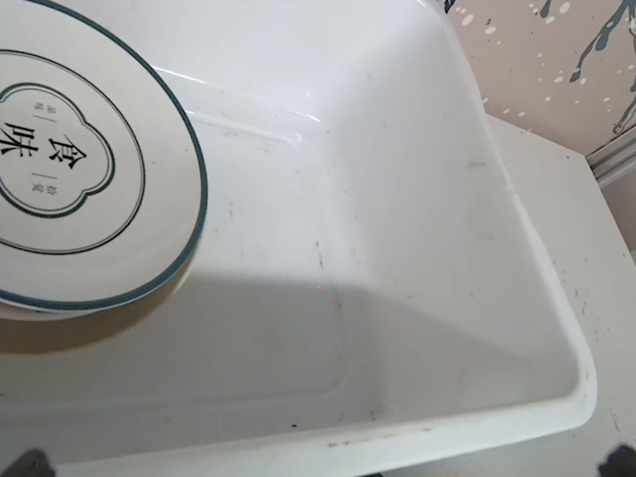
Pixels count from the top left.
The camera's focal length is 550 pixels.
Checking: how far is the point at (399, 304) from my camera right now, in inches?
It's 16.8 inches away.
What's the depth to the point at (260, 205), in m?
That's 0.424 metres.
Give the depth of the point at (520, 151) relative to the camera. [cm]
Roughly 74.1 centimetres.
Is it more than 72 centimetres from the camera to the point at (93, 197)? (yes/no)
no
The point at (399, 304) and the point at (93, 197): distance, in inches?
Around 9.1 inches, point to point.
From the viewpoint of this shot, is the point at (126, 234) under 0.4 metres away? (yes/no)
yes
